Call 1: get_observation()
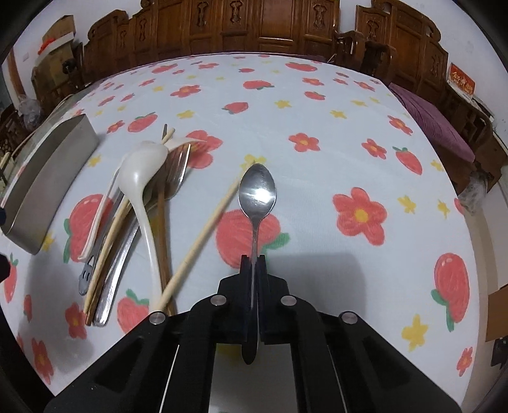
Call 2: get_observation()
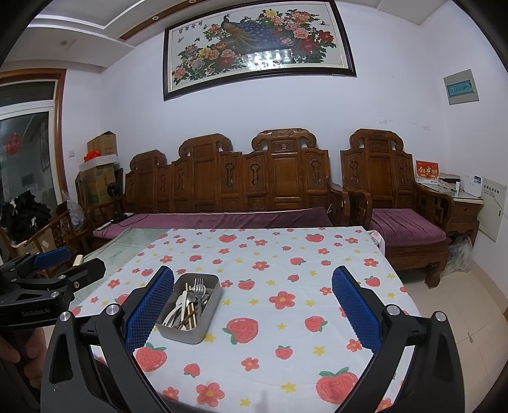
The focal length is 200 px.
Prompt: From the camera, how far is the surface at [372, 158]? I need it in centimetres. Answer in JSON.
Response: {"result_cm": 133.2}

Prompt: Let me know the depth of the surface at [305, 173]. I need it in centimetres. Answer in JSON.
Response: {"result_cm": 148.0}

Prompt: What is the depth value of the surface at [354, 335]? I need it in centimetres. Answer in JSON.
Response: {"result_cm": 32.5}

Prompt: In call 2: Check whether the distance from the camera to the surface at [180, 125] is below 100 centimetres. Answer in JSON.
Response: {"result": false}

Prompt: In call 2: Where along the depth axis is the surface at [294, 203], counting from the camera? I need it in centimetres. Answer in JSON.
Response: {"result_cm": 151.3}

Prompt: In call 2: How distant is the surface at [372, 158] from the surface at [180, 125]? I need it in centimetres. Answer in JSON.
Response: {"result_cm": 175.3}

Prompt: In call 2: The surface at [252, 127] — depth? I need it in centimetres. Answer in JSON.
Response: {"result_cm": 152.9}

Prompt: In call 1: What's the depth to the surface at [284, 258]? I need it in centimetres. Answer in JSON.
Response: {"result_cm": 13.3}

